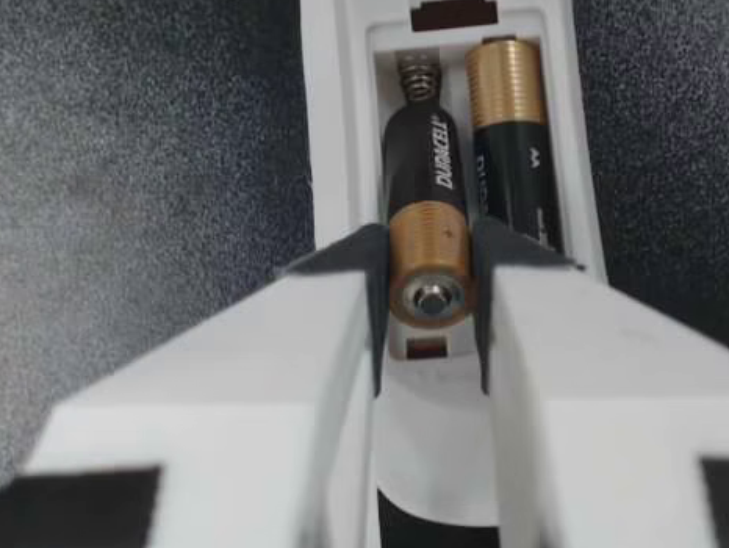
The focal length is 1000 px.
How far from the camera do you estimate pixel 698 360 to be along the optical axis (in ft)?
0.242

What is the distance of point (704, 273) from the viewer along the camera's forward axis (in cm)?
18.8

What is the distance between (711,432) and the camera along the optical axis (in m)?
0.063

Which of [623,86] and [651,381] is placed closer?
[651,381]

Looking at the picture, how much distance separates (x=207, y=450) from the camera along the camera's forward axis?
0.212ft

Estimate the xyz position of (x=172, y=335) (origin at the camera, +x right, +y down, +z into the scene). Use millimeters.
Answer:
(-37, 12, 196)

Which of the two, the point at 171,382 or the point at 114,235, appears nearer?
the point at 171,382

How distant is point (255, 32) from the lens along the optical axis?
20.7 centimetres

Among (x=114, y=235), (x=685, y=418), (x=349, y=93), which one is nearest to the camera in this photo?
(x=685, y=418)

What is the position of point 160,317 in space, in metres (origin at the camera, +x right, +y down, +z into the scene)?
(-0.040, 0.008, 0.196)

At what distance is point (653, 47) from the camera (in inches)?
7.78

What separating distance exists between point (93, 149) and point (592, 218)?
101mm

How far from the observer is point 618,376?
0.071 meters

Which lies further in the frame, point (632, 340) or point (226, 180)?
point (226, 180)

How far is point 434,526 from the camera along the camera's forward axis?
0.184 m

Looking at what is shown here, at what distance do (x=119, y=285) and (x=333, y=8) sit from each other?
0.068m

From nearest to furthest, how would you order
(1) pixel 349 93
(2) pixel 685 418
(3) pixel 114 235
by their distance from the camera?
(2) pixel 685 418, (1) pixel 349 93, (3) pixel 114 235

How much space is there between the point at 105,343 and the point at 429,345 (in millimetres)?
68

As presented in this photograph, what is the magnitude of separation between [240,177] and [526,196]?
0.061 metres

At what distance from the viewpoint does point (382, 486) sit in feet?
0.574

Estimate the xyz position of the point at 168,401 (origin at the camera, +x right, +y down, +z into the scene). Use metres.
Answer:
(-0.014, 0.009, 0.070)

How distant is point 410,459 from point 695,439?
0.362 feet
